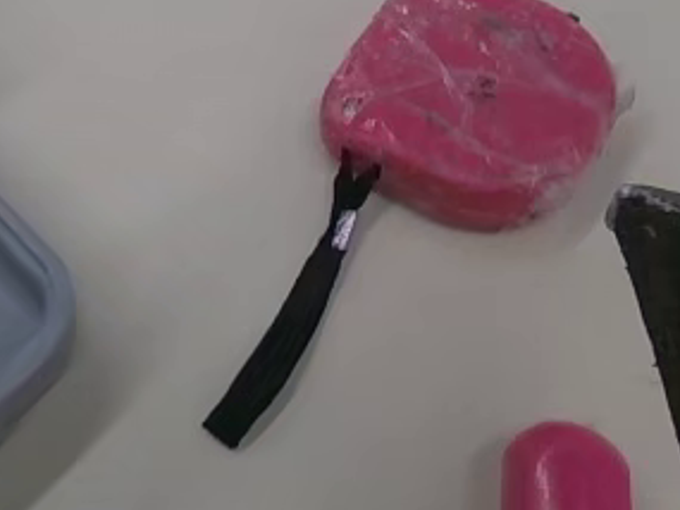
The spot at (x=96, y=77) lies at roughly 215 millimeters from the camera.
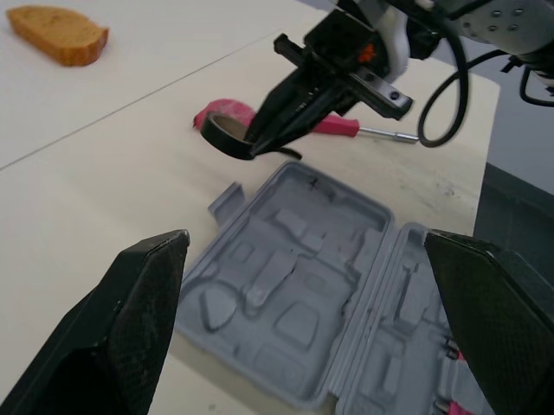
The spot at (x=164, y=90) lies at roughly 407 millimeters from the camera.
